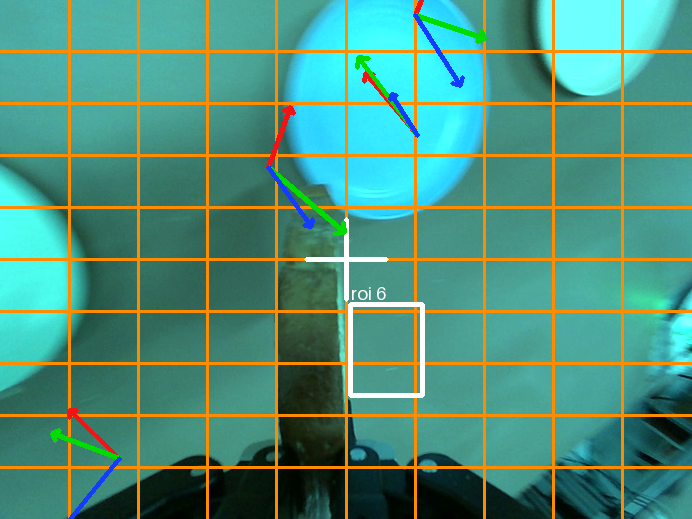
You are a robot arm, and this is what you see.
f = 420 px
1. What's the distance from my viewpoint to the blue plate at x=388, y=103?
I'd say 38.3 cm.
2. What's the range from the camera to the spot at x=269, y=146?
Roughly 36.5 cm from the viewpoint.
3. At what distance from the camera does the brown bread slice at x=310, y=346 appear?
11.8 cm or so.
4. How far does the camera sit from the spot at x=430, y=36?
The depth is 37.4 cm.
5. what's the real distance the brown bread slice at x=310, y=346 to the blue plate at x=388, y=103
It comes to 31.8 cm.
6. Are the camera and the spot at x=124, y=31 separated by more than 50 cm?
no
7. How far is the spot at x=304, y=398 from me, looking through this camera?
Maybe 11.8 cm.
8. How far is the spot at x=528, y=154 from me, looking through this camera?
I'd estimate 48.3 cm.
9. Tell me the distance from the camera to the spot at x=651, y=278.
Roughly 68.6 cm.
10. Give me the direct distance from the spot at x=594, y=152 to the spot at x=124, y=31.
Straight line: 52.3 cm.
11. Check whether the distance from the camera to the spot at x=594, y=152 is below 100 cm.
yes
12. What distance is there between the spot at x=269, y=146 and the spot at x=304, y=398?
Around 29.0 cm, point to point.
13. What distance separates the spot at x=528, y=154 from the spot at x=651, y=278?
Approximately 38.6 cm.
